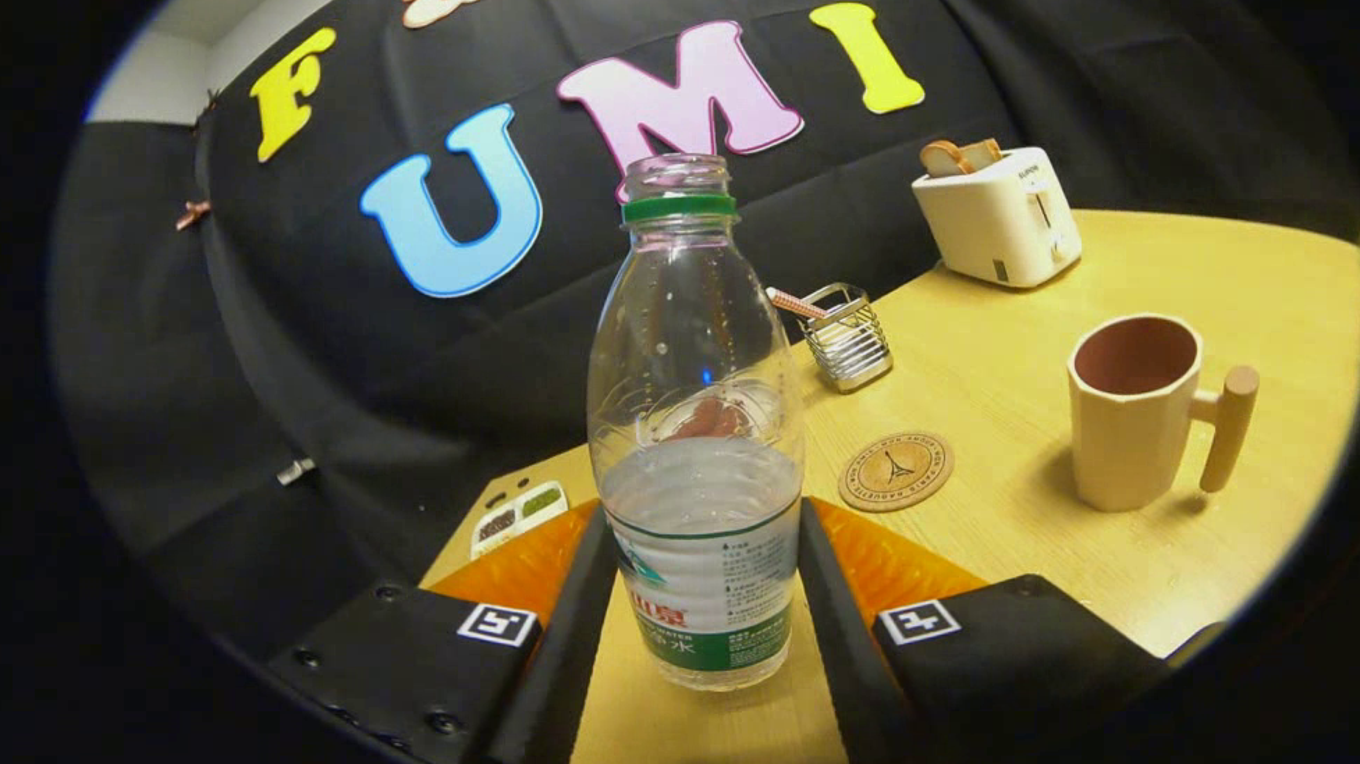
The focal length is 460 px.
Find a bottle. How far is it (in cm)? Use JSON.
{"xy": [693, 398], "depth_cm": 10.2}
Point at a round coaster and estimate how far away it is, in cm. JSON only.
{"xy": [898, 471], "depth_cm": 30.1}
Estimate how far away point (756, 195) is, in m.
0.673
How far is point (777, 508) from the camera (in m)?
0.107
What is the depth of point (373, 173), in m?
0.559
